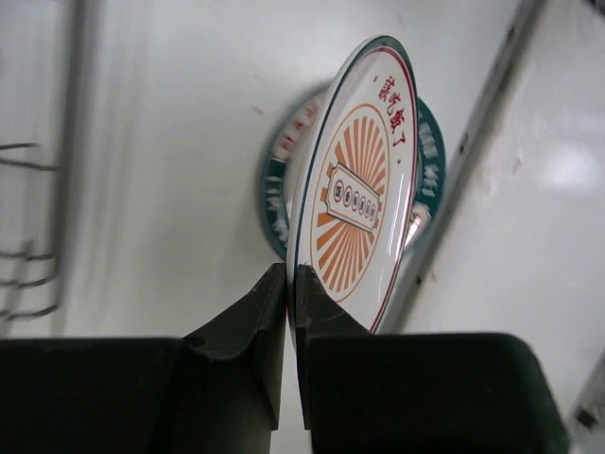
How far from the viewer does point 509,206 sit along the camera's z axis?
0.43 m

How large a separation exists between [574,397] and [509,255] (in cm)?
41.0

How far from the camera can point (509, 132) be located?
1.277ft

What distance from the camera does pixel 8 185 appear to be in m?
0.24

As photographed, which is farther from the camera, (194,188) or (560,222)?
(560,222)

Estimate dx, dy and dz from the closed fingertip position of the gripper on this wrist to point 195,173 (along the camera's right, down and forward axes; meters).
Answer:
(-0.079, -0.062, 0.136)

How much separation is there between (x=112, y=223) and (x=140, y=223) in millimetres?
20

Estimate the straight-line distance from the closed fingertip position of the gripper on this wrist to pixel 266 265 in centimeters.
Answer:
18.9

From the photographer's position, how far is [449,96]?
0.35 m

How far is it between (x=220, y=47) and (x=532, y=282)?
0.47 m

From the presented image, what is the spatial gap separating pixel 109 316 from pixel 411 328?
0.32 m

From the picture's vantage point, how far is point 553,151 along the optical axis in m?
0.42

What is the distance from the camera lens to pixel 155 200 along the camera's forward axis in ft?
0.92

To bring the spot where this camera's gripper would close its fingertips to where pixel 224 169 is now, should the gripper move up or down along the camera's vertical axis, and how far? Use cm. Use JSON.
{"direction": "up", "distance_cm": 6.6}

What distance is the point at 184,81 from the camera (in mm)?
262

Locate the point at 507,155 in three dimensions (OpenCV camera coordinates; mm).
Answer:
(219, -83, 398)

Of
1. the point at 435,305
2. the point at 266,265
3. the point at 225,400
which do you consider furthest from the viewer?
the point at 435,305

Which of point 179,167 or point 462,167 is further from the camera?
point 462,167

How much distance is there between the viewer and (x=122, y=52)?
9.55 inches

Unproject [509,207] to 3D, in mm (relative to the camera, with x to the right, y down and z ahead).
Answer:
(237, -29, 426)

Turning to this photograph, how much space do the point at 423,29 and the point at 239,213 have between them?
22.3cm

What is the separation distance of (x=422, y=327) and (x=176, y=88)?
362 millimetres

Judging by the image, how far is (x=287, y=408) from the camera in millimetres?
405

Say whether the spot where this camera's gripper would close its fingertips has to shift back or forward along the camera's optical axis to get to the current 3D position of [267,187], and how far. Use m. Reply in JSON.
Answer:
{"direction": "forward", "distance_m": 0.143}

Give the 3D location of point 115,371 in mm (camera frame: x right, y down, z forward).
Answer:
(-17, 12, 32)

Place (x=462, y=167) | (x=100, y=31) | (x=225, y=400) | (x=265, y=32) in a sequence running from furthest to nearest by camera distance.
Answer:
(x=462, y=167) > (x=265, y=32) > (x=100, y=31) > (x=225, y=400)
